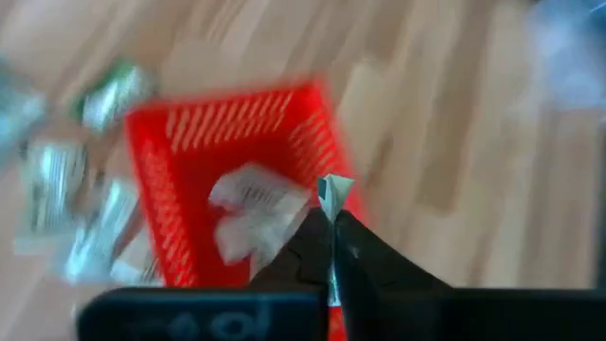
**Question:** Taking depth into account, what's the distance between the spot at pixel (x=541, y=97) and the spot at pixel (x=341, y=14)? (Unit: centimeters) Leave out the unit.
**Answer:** 24.4

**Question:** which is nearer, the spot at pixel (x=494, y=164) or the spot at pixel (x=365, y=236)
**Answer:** spot at pixel (x=365, y=236)

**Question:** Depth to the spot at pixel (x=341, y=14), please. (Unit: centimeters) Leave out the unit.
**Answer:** 27.1

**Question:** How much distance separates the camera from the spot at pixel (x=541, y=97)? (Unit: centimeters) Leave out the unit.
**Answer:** 33.4

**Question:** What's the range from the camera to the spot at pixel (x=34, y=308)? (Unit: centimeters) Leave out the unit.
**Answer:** 17.1

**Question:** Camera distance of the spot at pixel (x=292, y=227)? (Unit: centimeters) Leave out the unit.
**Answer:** 20.9

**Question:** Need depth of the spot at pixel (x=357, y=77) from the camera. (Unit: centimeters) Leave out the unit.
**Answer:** 26.5

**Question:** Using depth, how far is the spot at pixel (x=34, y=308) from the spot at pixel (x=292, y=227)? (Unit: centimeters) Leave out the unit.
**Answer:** 15.3

